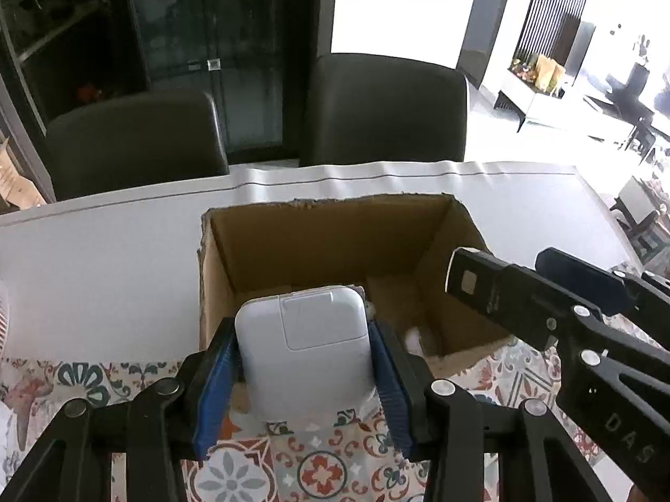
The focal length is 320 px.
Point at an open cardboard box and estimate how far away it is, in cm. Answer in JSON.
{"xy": [308, 256], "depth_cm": 32.9}
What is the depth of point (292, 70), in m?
1.27
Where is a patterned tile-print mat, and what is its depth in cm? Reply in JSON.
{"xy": [308, 466], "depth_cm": 27.2}
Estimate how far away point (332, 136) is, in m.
0.67
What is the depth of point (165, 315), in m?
0.36
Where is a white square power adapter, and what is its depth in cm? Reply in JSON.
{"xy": [302, 351], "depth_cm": 9.8}
